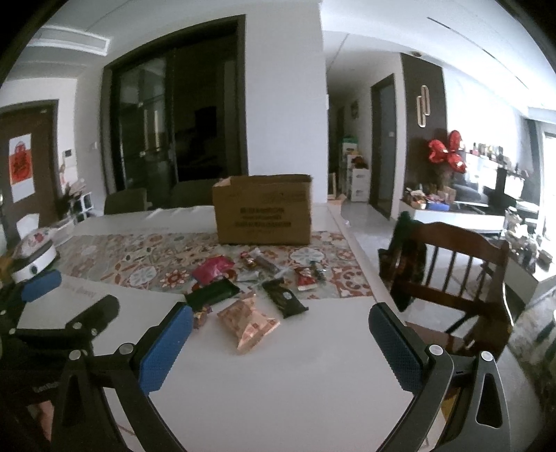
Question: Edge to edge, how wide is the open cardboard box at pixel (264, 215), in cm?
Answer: I'd put it at 22.9cm.

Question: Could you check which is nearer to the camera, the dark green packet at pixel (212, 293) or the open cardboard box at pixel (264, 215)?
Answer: It looks like the dark green packet is nearer.

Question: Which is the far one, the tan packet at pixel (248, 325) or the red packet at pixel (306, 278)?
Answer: The farther one is the red packet.

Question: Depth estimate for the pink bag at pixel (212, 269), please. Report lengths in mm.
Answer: Somewhere near 399mm.

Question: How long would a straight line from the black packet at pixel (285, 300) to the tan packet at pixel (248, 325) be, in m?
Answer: Straight line: 0.086m.

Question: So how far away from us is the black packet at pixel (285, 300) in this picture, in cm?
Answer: Close to 32.7cm.

